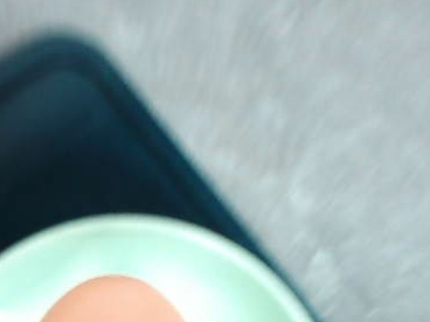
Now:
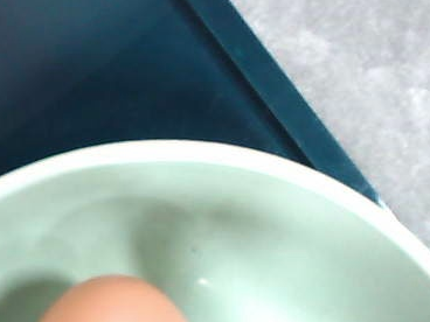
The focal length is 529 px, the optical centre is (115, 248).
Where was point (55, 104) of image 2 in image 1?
[59, 194]
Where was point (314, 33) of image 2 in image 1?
[226, 152]
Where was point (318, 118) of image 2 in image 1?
[229, 206]
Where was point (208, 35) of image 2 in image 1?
[158, 153]
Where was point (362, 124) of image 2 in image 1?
[260, 210]
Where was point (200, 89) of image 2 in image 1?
[153, 186]
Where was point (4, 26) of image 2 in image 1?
[26, 145]
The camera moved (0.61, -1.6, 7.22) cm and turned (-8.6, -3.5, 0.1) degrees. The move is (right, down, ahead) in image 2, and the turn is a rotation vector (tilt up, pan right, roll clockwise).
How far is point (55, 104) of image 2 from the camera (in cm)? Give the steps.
In image 1: (59, 194)
Lens distortion: small
With the camera's turn undone = (59, 194) rotated by (8.6, 3.5, -0.1) degrees = (90, 112)
Parallax in x = 90 − 55 = 35 px
Pixels from centre = 90 − 115 = -25 px
Depth = (focal length × move right − pixels from centre × move ahead) / parallax = (529 × 0.61 − (-25) × 7.22) / 35 = (322.69 − (-180.5)) / 35 = 503.19 / 35 = 14.4 cm
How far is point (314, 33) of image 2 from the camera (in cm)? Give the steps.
In image 1: (226, 152)
Lens distortion: small
With the camera's turn undone = (226, 152) rotated by (8.6, 3.5, -0.1) degrees = (265, 65)
Parallax in x = 265 − 314 = -49 px
Pixels from centre = 265 − 115 = 150 px
Depth = (focal length × move right − pixels from centre × move ahead) / parallax = (529 × 0.61 − 150 × 7.22) / (-49) = (322.69 − 1083) / (-49) = -760.31 / (-49) = 15.5 cm
